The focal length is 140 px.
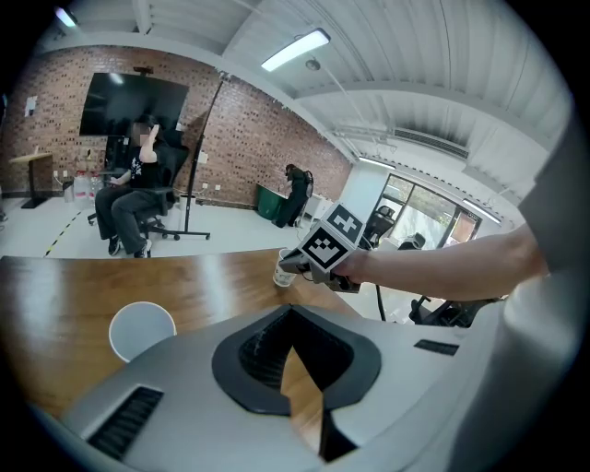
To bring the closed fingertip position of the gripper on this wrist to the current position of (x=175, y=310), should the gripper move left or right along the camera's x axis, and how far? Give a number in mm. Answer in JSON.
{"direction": "left", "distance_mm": 222}

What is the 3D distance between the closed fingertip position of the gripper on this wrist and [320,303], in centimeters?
29.7

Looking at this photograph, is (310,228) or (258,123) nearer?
(258,123)

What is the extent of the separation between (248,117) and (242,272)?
2.927m

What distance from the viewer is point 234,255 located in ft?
1.341

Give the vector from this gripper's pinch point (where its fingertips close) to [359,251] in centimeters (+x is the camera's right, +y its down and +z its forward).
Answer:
(10.5, -2.0, 10.7)

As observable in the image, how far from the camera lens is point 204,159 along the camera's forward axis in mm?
1161

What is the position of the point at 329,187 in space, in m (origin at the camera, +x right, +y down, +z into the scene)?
(1.348, -1.546, 4.678)

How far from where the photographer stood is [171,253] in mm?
1109

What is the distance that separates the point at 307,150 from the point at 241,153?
1772 mm

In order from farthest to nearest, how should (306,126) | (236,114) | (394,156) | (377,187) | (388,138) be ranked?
(377,187)
(394,156)
(306,126)
(388,138)
(236,114)

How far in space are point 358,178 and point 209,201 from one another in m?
5.067

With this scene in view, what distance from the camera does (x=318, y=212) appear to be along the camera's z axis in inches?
164.48

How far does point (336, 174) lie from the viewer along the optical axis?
4.606 m

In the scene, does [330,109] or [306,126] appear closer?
[330,109]

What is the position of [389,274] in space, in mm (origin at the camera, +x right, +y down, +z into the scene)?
(148, 64, 179)

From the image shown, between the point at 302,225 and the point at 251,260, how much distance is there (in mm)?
3138

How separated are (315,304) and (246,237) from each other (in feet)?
5.852

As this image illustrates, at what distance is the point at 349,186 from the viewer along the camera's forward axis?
16.849 feet

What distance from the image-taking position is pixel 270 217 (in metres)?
2.891

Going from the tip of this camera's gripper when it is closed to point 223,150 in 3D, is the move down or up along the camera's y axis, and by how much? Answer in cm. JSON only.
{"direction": "up", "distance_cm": 152.3}

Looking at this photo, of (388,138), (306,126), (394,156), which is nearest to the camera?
(388,138)

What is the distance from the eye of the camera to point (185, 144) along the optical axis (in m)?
1.720

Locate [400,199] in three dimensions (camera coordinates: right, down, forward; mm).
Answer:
(3847, -1124, 4103)

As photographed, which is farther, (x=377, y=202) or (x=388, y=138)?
(x=377, y=202)

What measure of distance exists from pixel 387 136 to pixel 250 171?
302.7cm

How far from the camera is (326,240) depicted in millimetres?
189
